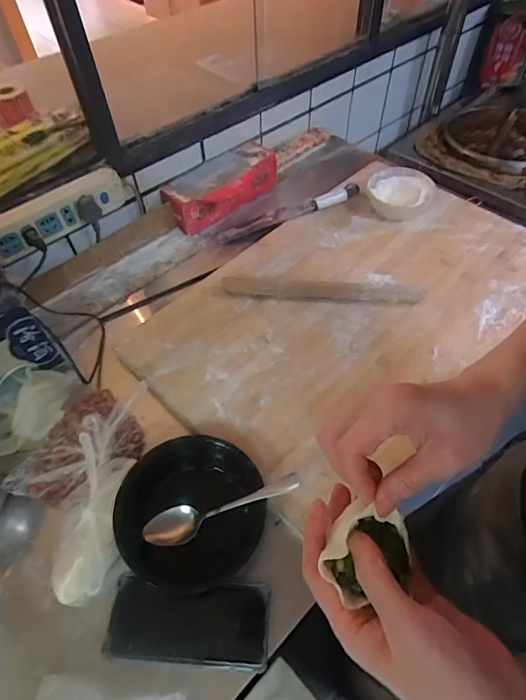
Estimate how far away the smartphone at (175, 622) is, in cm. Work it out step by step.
Edges: (109, 614), (268, 629)
Real span across the line of sight ~ 16.6 cm
Apparent span = sqrt((268 - 109)**2 + (629 - 614)**2) = 160 px
Focal length ~ 430 px
Distance = focal length * real span / apparent span = 430 * 16.6 / 160 = 44.6 cm
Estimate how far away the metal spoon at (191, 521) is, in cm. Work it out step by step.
Edges: (152, 544), (295, 473)
Real span across the line of sight ~ 18.4 cm
Apparent span = sqrt((295 - 152)**2 + (544 - 473)**2) = 160 px
Distance = focal length * real span / apparent span = 430 * 18.4 / 160 = 49.4 cm
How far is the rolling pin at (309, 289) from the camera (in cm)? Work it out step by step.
Edges: (220, 287), (423, 294)
Real span across the line of sight ~ 32.4 cm
Apparent span = sqrt((423 - 220)**2 + (294 - 287)**2) = 203 px
Distance = focal length * real span / apparent span = 430 * 32.4 / 203 = 68.6 cm
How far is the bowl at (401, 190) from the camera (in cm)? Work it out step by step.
Edges: (366, 193), (435, 193)
Real span across the line of sight ~ 12.6 cm
Apparent span = 435 - 366 = 69 px
Distance = focal length * real span / apparent span = 430 * 12.6 / 69 = 78.5 cm
